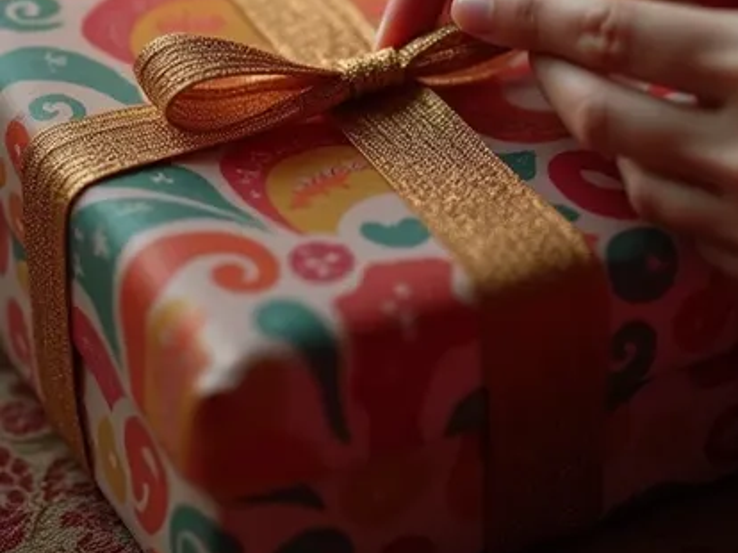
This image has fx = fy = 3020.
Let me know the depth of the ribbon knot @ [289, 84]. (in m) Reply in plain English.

Relative to the camera, the ribbon knot @ [289, 84] sits at a depth of 0.578 m.

